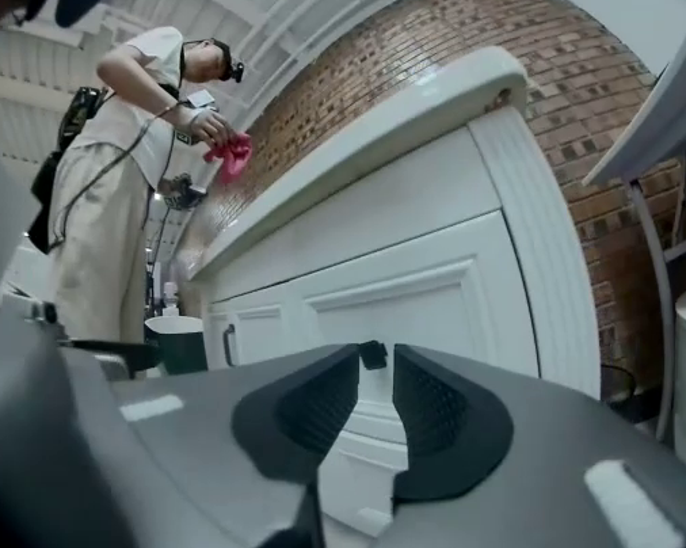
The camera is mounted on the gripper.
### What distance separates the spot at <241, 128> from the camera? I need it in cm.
Estimated at 196 cm.

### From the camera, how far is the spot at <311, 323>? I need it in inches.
About 11 in from the camera.

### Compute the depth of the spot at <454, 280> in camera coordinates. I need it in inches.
It's about 6 in away.

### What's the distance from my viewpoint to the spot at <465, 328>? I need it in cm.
16 cm.

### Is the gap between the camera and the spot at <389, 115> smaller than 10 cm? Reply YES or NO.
NO

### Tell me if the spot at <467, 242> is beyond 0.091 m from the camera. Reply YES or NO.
YES

